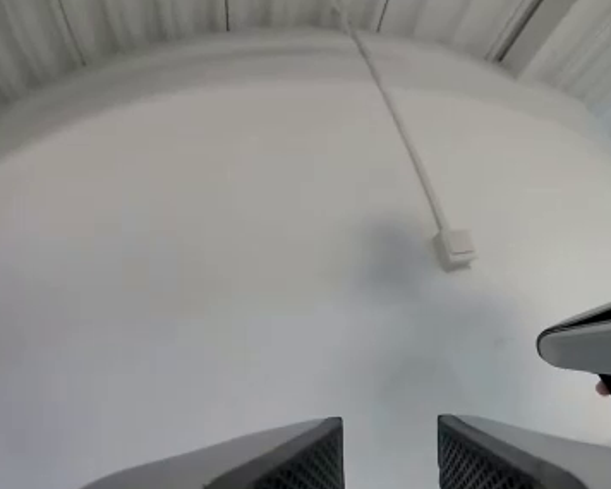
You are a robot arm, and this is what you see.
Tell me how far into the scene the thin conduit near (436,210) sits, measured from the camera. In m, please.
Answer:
0.637 metres.
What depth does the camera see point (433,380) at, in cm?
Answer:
44.5 centimetres.
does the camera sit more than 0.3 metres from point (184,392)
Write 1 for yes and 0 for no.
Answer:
1
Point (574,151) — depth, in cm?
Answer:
88.5 centimetres.
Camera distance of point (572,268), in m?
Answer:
0.569 metres.
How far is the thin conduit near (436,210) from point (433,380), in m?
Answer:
0.442 metres.
